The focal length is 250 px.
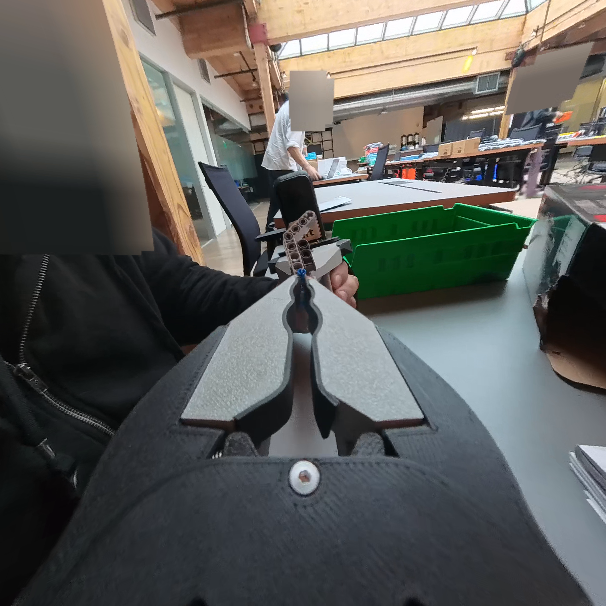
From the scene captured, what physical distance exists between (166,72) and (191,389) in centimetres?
501.4

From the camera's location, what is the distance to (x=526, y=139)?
8.999 ft

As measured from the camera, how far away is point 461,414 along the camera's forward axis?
2.60 inches

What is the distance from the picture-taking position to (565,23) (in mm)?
4682

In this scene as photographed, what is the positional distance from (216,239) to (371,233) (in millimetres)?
4377

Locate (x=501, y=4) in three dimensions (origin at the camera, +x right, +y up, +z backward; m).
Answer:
(3.856, 5.797, -4.934)

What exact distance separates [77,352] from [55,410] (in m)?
0.050

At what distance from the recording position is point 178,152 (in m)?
3.958

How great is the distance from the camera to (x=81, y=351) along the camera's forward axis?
0.235 meters

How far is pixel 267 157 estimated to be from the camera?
7.844 ft

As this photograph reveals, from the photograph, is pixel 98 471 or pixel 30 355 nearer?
pixel 98 471

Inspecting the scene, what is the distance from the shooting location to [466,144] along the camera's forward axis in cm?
267.2

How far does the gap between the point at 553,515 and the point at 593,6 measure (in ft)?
26.951

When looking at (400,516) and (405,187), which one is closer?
(400,516)

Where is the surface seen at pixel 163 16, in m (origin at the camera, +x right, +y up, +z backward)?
(-1.852, 3.811, -3.387)

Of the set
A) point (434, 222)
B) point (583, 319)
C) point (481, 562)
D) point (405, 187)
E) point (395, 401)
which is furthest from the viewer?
point (405, 187)

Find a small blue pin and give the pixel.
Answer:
(302, 272)

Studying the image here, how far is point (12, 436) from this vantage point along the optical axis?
0.174 m
